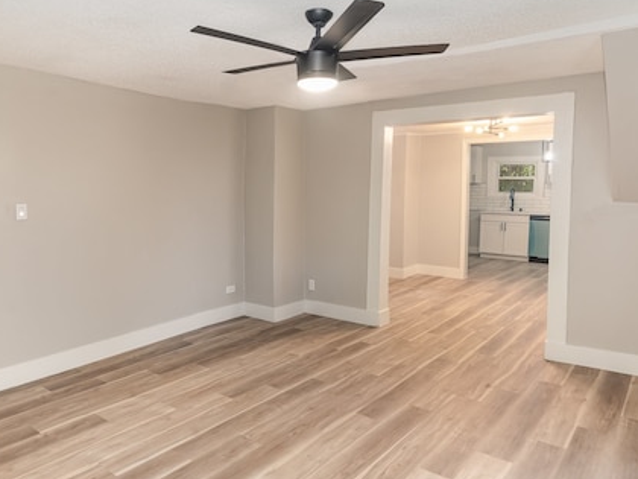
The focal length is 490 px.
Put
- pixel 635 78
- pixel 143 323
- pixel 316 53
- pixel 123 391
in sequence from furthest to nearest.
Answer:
pixel 143 323, pixel 123 391, pixel 635 78, pixel 316 53

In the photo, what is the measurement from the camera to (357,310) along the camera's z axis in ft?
17.1

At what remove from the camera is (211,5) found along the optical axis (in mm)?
2397

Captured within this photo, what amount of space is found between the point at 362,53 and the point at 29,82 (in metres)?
2.69

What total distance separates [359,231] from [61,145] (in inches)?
112

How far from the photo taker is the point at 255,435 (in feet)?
9.52

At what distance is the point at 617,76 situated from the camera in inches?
116

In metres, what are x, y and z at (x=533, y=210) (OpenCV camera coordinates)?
(4.28, -0.58, 9.75)

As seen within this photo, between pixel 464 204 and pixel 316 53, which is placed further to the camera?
pixel 464 204

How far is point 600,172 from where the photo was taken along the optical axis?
12.3 feet

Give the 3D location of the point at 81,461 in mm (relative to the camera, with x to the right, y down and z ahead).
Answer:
(-1255, 1168, 2622)

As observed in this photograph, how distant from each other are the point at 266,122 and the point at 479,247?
6.23 metres

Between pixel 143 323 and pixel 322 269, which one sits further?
pixel 322 269

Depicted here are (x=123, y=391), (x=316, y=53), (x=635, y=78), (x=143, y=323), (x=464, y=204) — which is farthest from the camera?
(x=464, y=204)

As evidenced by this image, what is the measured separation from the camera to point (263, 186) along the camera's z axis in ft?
17.2

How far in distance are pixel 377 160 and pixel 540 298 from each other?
309 centimetres

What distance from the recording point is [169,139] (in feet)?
15.1

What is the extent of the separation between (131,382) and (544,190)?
865 centimetres

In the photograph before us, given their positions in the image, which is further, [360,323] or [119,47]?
[360,323]

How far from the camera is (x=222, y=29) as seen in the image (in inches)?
108

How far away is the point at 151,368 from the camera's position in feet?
13.0

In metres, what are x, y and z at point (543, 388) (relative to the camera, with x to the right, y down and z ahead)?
(1.61, 1.07, 3.56)

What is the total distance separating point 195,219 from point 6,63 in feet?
6.78
